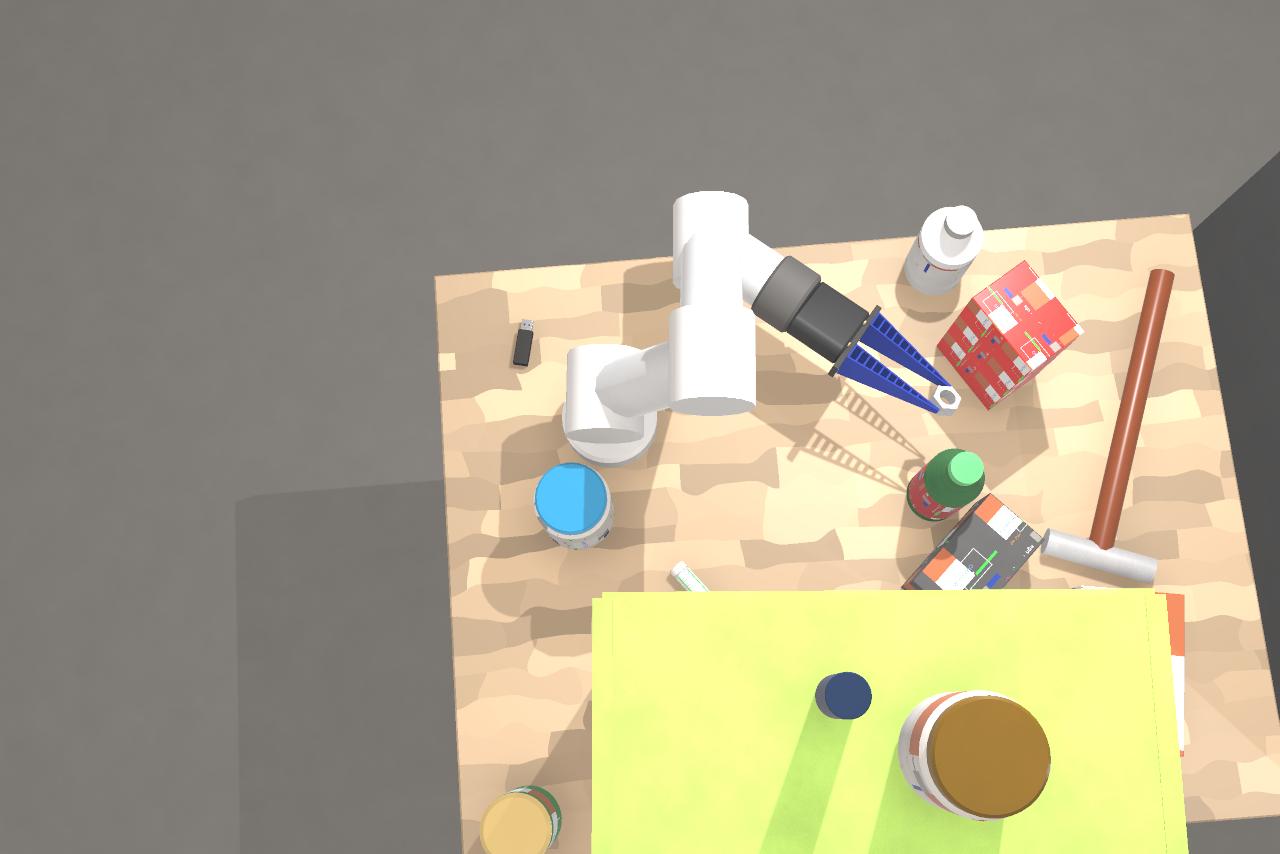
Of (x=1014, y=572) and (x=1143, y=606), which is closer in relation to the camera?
(x=1143, y=606)

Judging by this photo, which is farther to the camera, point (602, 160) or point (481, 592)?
point (602, 160)

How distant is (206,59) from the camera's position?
85.70 inches

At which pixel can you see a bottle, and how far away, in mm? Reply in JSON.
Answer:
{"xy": [943, 250], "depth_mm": 1310}

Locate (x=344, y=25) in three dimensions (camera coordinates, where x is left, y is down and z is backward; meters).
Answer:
(0.490, -0.666, -2.185)

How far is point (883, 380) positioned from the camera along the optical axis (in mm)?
1265

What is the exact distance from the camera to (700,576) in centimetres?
135.8

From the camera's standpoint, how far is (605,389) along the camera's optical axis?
1221mm

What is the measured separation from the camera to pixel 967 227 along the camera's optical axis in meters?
1.281

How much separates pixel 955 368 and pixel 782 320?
0.232 meters

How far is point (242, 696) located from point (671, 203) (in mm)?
1004

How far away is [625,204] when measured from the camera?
2108 millimetres

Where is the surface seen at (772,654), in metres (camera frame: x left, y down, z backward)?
(-0.082, 0.140, -0.813)

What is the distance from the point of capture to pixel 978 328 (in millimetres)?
1271

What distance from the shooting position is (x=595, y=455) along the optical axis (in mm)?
1352

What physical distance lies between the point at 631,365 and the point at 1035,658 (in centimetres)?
49.9

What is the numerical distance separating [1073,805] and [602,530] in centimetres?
61.1

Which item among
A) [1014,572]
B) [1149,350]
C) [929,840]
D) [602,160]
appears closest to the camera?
[929,840]
